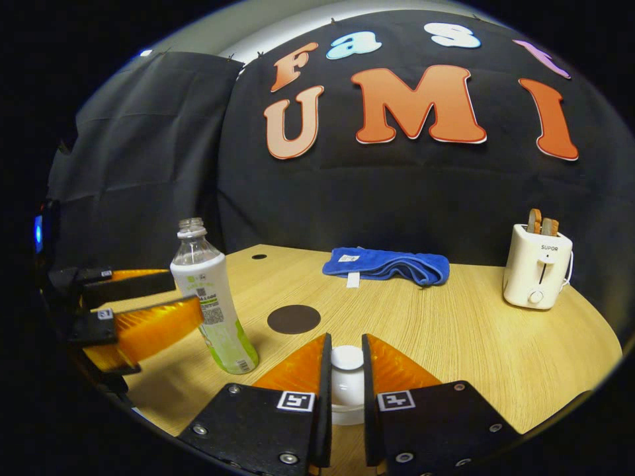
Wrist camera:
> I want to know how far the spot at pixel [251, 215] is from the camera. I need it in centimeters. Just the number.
91.5
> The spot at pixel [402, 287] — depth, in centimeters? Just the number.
44.0
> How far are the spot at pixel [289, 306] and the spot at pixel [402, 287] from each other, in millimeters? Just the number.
254
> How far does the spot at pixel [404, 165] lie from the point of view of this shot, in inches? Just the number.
20.0
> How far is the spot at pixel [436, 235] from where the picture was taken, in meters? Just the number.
0.513
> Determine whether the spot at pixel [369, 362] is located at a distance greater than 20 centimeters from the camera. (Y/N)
N
